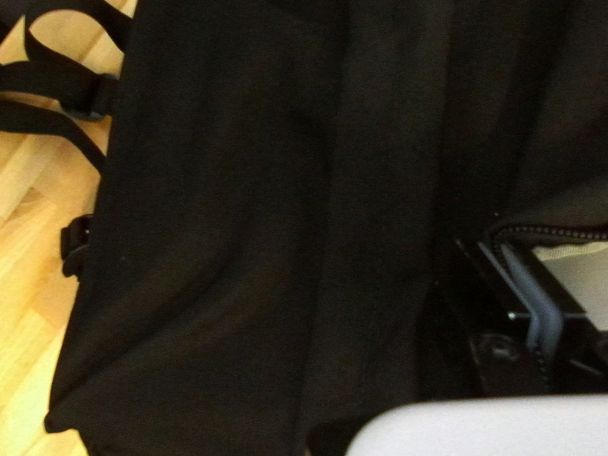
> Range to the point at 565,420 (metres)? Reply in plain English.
The point at 565,420 sits about 0.08 m away.
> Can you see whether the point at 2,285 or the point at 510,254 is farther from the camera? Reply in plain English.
The point at 2,285 is more distant.
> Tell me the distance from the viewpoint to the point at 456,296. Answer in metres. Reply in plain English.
I'd estimate 0.14 m.
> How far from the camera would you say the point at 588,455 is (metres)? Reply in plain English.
Estimated at 0.07 m.
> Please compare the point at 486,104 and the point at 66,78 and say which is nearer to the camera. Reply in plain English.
Looks like the point at 486,104.
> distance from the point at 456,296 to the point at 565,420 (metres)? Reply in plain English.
Just about 0.07 m.
